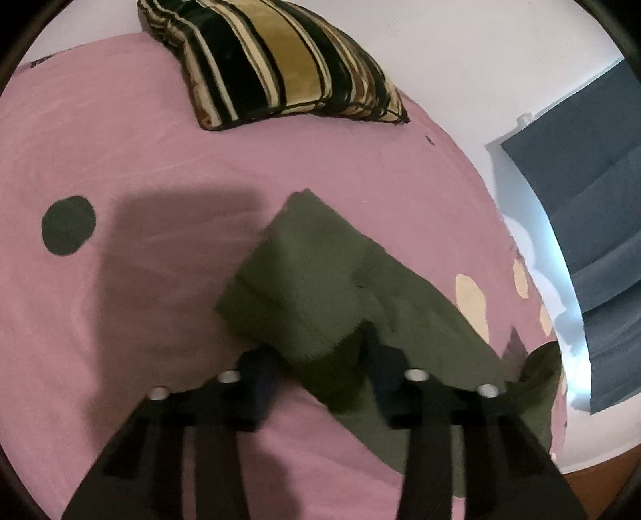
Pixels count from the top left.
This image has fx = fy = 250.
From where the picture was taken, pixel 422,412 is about 5.8 centimeters away.
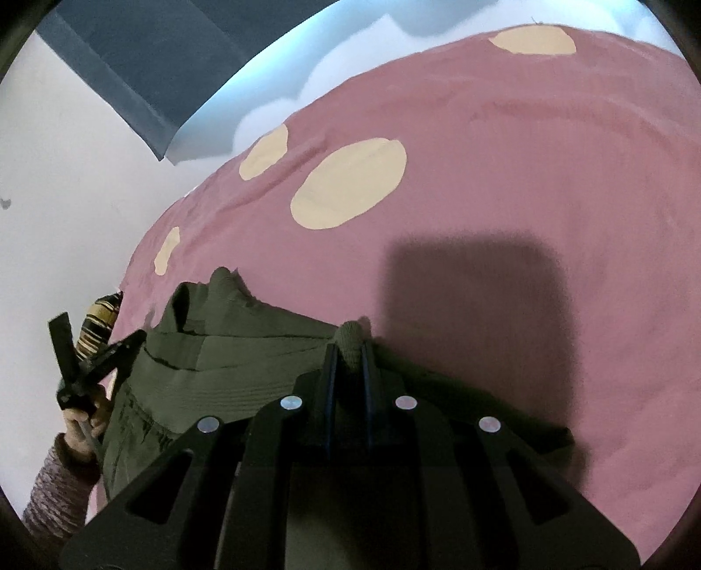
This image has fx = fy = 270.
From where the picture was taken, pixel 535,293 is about 9.6 centimeters away.
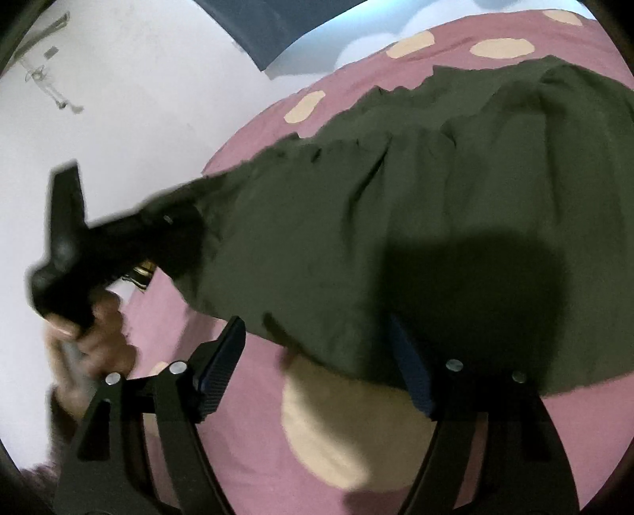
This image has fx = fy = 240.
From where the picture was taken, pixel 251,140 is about 57.0 centimeters away.
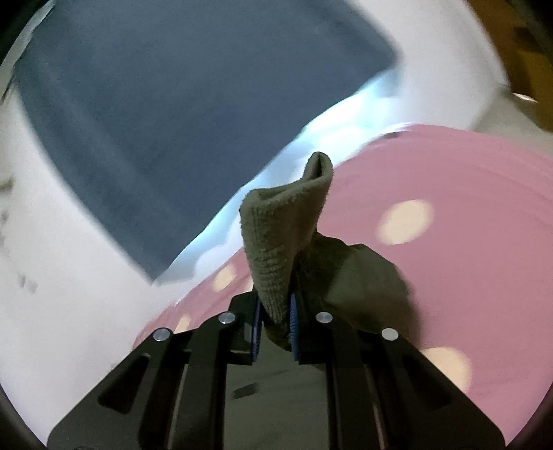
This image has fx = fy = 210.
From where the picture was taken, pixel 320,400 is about 21.8 centimeters away.
